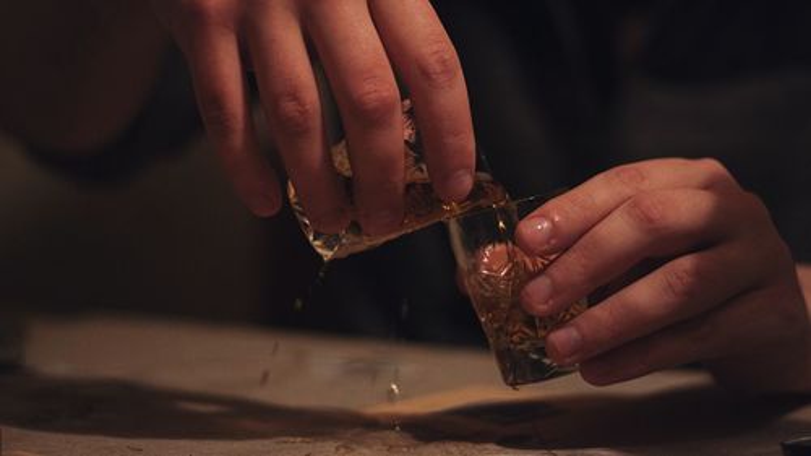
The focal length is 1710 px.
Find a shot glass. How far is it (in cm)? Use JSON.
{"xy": [503, 289], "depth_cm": 66.0}
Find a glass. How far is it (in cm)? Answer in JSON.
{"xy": [414, 197], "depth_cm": 64.5}
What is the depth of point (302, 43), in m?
0.613
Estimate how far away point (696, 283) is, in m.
0.651
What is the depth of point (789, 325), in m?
0.683
